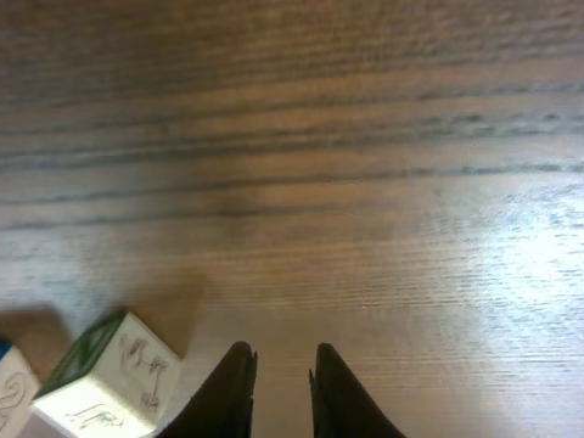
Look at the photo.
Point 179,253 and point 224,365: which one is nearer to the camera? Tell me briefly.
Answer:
Of point 224,365 and point 179,253, the one nearer the lens is point 224,365.
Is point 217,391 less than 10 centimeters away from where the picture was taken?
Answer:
yep
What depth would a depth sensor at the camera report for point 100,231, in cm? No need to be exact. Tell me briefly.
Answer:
The depth of point 100,231 is 13 centimeters.
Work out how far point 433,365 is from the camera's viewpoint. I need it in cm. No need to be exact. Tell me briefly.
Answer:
The depth of point 433,365 is 14 centimeters.
